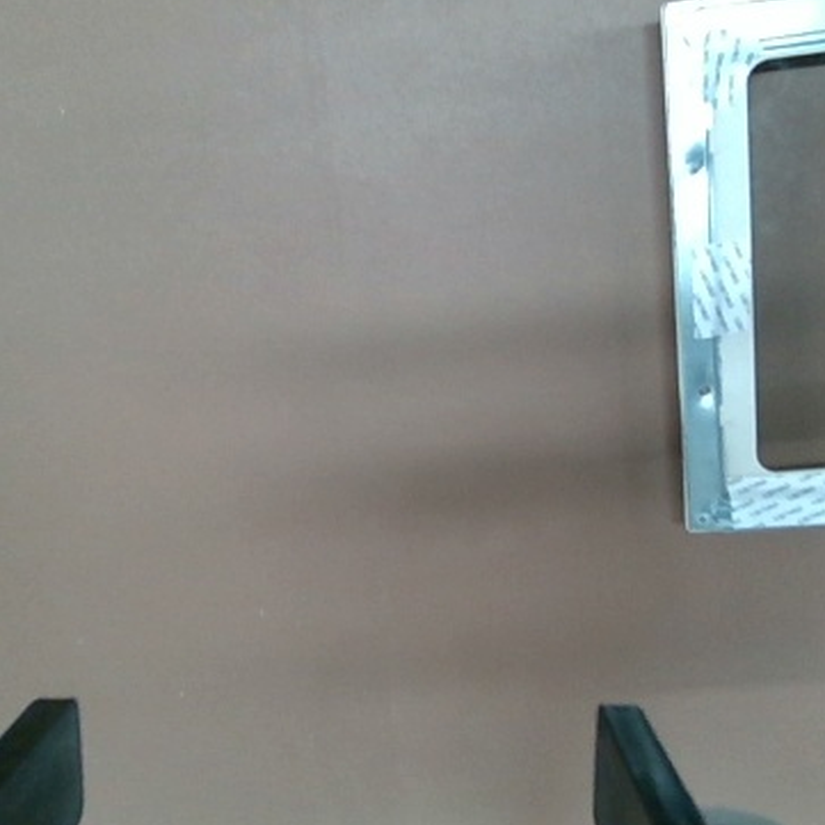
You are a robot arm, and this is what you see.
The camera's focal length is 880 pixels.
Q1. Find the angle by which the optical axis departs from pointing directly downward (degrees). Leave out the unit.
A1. 16

